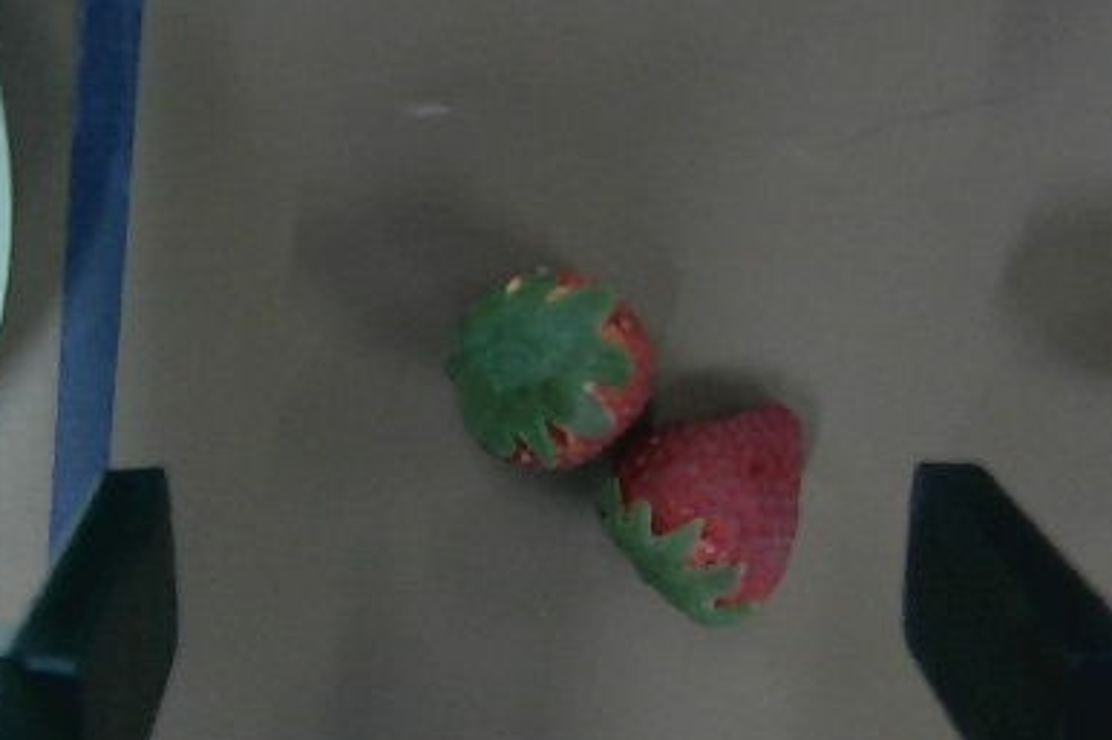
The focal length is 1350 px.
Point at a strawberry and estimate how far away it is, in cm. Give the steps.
Location: (701, 496)
Edges: (691, 423), (731, 621)
Span in the image = sqrt((731 - 691)^2 + (621 - 423)^2) = 202 px
Real span ≈ 3.1 cm
Distance from the camera = focal length * real span / span in the image = 1350 * 3.1 / 202 = 20.7 cm
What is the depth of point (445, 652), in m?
0.251
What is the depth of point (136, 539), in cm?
13.0
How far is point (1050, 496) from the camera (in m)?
0.236
